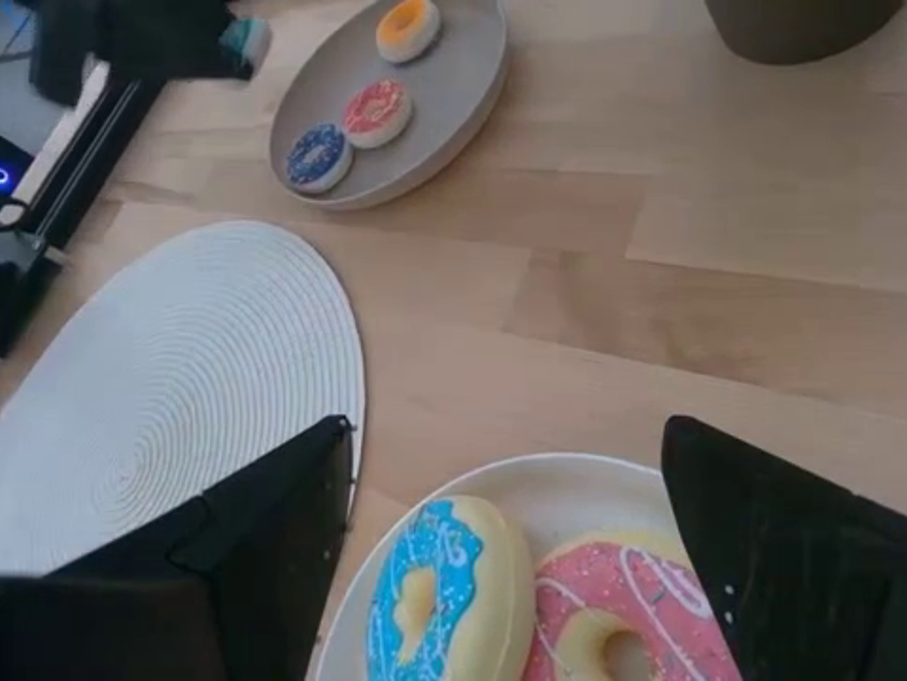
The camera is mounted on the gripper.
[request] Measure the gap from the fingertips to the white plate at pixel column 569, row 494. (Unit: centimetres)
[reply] About 13.9 cm.
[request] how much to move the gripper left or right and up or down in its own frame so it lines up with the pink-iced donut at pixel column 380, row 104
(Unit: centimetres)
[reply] Left 6.7 cm, then up 6.0 cm.
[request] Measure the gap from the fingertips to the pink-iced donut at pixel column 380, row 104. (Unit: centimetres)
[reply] About 34.1 cm.
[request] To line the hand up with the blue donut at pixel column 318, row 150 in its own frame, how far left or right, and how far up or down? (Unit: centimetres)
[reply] Left 11.1 cm, then up 3.1 cm.
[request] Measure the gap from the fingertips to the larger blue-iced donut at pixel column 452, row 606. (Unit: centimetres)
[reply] About 11.1 cm.
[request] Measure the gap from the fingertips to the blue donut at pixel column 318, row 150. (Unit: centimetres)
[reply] About 35.5 cm.
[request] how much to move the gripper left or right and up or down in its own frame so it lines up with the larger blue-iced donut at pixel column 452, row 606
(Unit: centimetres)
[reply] Left 1.5 cm, then down 9.3 cm.
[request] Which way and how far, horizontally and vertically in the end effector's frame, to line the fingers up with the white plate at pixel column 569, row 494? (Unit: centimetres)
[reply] Right 3.0 cm, then down 8.4 cm.
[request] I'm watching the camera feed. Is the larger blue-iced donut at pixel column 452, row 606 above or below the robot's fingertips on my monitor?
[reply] Below.
